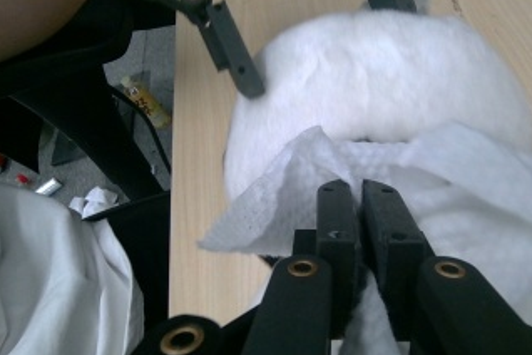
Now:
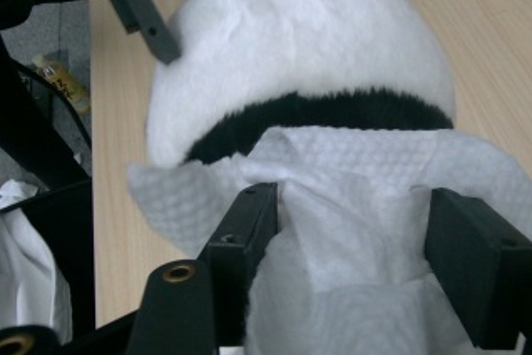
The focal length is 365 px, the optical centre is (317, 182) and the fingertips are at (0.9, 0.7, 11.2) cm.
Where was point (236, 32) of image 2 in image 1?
[312, 78]
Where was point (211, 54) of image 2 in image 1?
[287, 99]
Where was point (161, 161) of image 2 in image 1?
[236, 195]
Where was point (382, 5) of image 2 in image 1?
[458, 50]
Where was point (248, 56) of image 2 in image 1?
[323, 102]
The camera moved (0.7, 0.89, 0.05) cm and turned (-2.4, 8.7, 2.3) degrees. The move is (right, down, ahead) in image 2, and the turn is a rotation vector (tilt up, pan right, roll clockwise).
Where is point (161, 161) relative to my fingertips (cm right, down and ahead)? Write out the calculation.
Same point in image 1: (236, 195)
Lens distortion: small
With the camera's turn undone = (236, 195) rotated by (2.4, -8.7, -2.3) degrees = (176, 184)
Parallax in y = 184 - 161 = 23 px
Pixels from centre = 184 - 182 = 2 px
Depth = (focal length * move down - pixels from centre * move ahead) / parallax = (365 * 0.89 - 2 * 0.05) / 23 = (324.85 - 0.1) / 23 = 324.75 / 23 = 14.1 cm
Right of the camera = (x - centre x) * depth / focal length = (161 - 317) * 14.1 / 365 = -6.0 cm
Down from the camera = (y - centre y) * depth / focal length = (161 - 182) * 14.1 / 365 = -0.8 cm
Offset = (right, down, depth) - fingertips = (-6.0, -0.8, 14.1) - (0.9, 0.7, 11.2) = (-6.9, -1.5, 2.9) cm
If I closed now, would that point be between the fingertips? no
